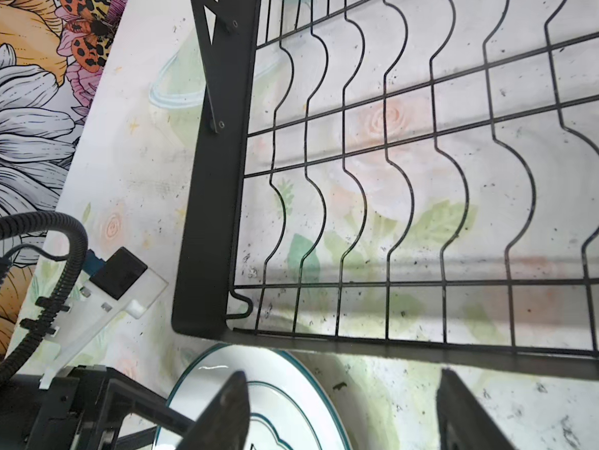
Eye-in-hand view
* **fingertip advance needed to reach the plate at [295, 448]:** 8.1 cm
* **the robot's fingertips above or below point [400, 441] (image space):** above
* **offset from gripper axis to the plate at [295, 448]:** left by 3.1 cm; down by 17.4 cm
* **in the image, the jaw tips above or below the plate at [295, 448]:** above
